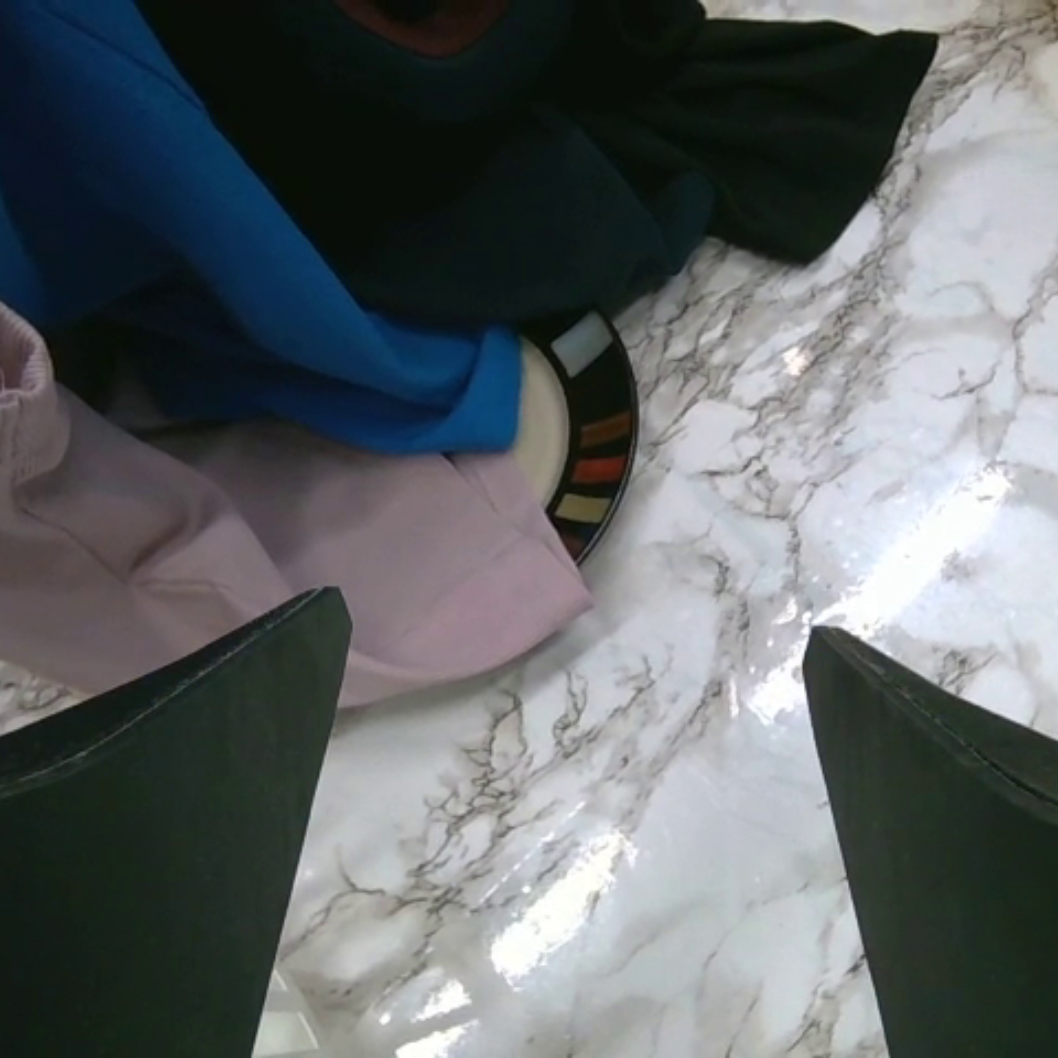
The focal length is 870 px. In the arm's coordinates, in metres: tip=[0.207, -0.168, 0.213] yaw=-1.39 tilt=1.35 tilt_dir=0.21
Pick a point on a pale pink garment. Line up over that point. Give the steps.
Pale pink garment: at (60, 549)
Where the gripper would land: (657, 830)
Offset right in the picture ≈ -0.172 m
Offset up in the picture ≈ 0.067 m
Picture right, in the arm's axes = (cos(yaw), sin(yaw)) = (cos(-1.39), sin(-1.39)) = (0.180, -0.984)
Picture up, in the arm's axes = (-sin(yaw), cos(yaw)) = (0.984, 0.180)
Move = offset right × picture right + offset up × picture up = -0.172 × (0.180, -0.984) + 0.067 × (0.984, 0.180) = (0.035, 0.181) m
Goal = tip + move = (0.207, -0.168) + (0.035, 0.181) = (0.242, 0.013) m
Distance to move = √(0.035² + 0.181²) = 0.184 m
Already lined up (within 0.02 m)? 0.184 ≥ 0.02, so no
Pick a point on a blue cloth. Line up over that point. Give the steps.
Blue cloth: at (60, 170)
Where the gripper would land: (657, 830)
Offset right in the picture ≈ -0.161 m
Offset up in the picture ≈ 0.167 m
Picture right, in the arm's axes = (cos(yaw), sin(yaw)) = (cos(-1.39), sin(-1.39)) = (0.180, -0.984)
Picture up, in the arm's axes = (-sin(yaw), cos(yaw)) = (0.984, 0.180)
Move = offset right × picture right + offset up × picture up = -0.161 × (0.180, -0.984) + 0.167 × (0.984, 0.180) = (0.135, 0.188) m
Goal = tip + move = (0.207, -0.168) + (0.135, 0.188) = (0.342, 0.020) m
Distance to move = √(0.135² + 0.188²) = 0.231 m
Already lined up (within 0.02 m)? 0.231 ≥ 0.02, so no
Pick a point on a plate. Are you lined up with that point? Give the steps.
Plate: at (576, 441)
Where the gripper would land: (657, 830)
Offset right in the picture ≈ -0.028 m
Offset up in the picture ≈ 0.162 m
Picture right, in the arm's axes = (cos(yaw), sin(yaw)) = (cos(-1.39), sin(-1.39)) = (0.180, -0.984)
Picture up, in the arm's axes = (-sin(yaw), cos(yaw)) = (0.984, 0.180)
Move = offset right × picture right + offset up × picture up = -0.028 × (0.180, -0.984) + 0.162 × (0.984, 0.180) = (0.154, 0.057) m
Goal = tip + move = (0.207, -0.168) + (0.154, 0.057) = (0.361, -0.111) m
Distance to move = √(0.154² + 0.057²) = 0.164 m
Lined up (within 0.02 m)? 0.164 ≥ 0.02, so no
